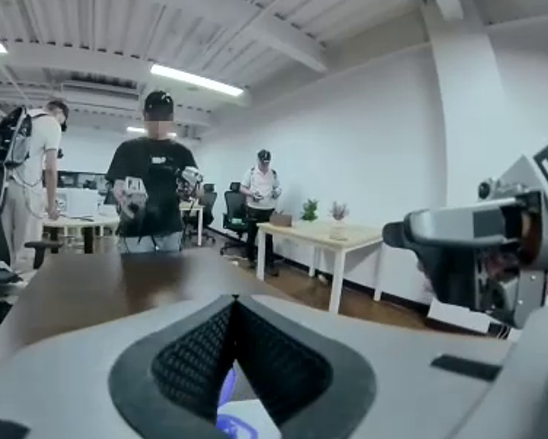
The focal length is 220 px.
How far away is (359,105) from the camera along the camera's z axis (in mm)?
2356

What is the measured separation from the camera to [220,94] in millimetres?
3501

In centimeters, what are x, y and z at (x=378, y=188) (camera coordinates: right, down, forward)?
(116.0, -31.1, 237.5)

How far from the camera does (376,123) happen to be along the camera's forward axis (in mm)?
2252

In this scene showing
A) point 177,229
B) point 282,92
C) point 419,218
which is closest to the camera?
point 419,218

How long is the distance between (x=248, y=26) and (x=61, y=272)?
7.884 ft

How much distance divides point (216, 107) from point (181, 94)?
3.315ft

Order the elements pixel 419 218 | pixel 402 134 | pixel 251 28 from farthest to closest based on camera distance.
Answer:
pixel 402 134
pixel 251 28
pixel 419 218

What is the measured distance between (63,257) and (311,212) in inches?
72.39

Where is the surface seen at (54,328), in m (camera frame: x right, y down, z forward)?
(-0.478, 0.280, 0.334)

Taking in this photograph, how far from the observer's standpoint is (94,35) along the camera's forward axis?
5.160 feet

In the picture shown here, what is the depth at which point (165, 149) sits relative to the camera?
40.59 inches

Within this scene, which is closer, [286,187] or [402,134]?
[402,134]

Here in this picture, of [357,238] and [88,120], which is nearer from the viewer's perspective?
[357,238]

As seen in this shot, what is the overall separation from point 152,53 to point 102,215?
2.38 m

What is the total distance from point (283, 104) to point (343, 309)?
2.95 meters

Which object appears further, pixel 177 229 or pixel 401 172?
pixel 401 172

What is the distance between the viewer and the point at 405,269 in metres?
2.17

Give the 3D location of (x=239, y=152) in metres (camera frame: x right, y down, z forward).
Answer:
(-0.663, -1.337, 4.197)

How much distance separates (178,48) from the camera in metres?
2.24

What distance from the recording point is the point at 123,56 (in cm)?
213.1

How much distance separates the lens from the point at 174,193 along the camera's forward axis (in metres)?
1.08

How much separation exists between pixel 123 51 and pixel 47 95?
2158 millimetres
